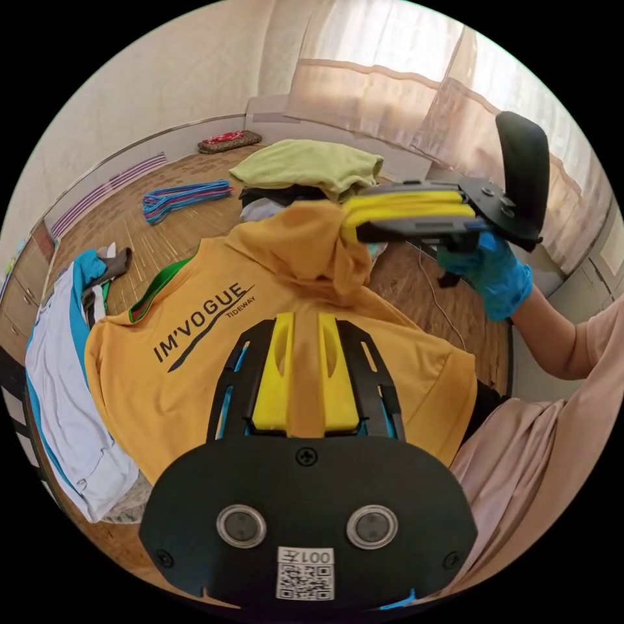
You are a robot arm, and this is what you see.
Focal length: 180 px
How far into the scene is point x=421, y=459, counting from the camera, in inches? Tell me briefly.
Point x=421, y=459 lies at roughly 1.7in from the camera.
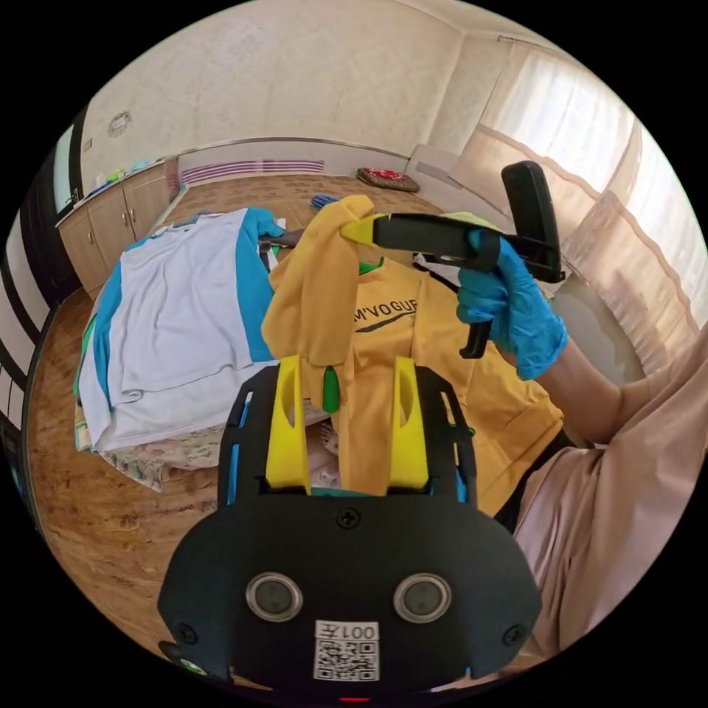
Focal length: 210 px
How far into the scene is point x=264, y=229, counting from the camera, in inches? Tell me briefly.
Point x=264, y=229 lies at roughly 18.9in from the camera.
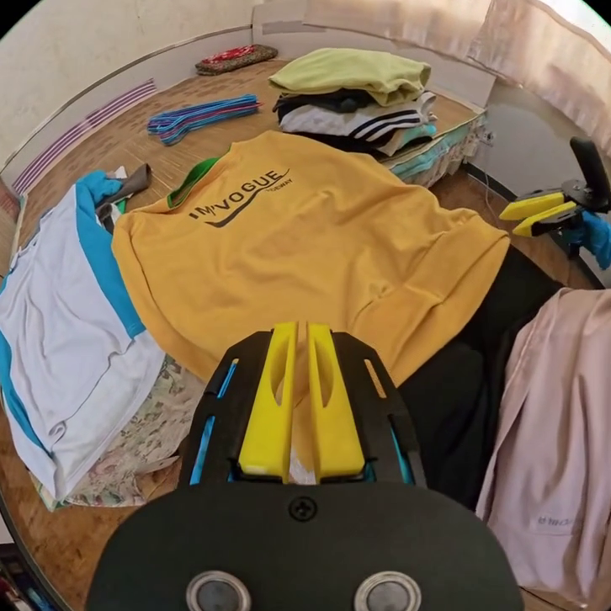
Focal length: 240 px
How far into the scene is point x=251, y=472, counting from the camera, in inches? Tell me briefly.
Point x=251, y=472 lies at roughly 2.2in from the camera.
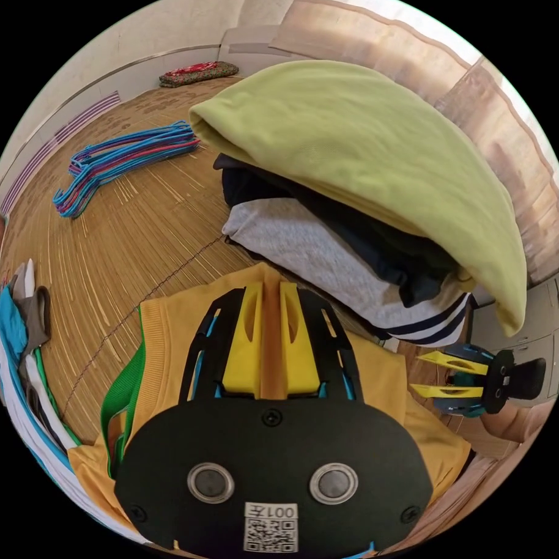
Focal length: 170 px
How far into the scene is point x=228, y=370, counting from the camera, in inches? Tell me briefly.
Point x=228, y=370 lies at roughly 2.5in from the camera.
